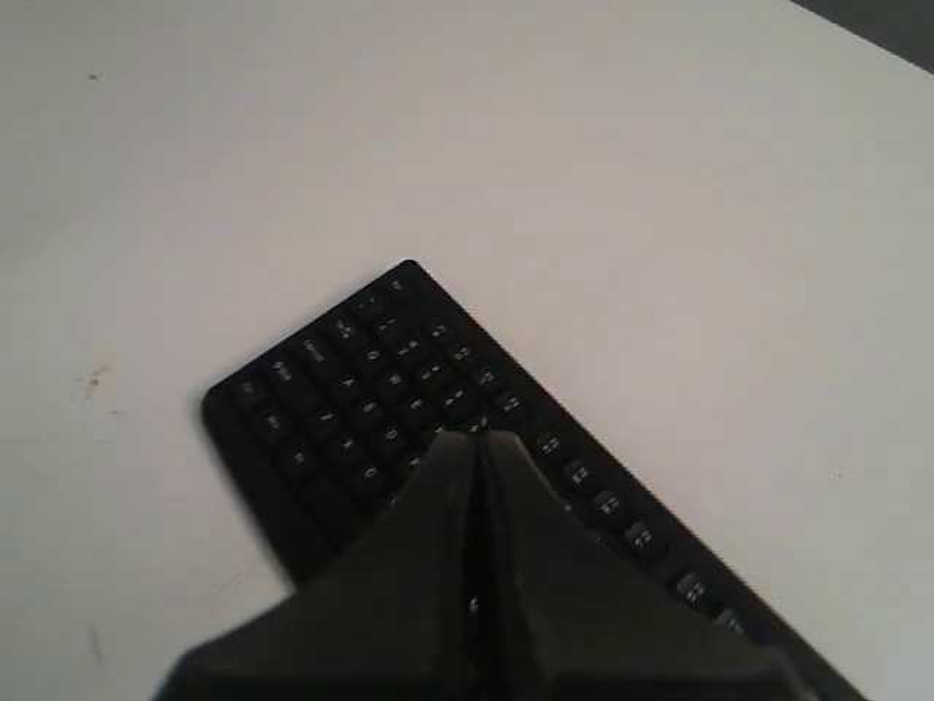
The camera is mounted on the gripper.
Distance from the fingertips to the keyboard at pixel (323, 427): 246 mm.
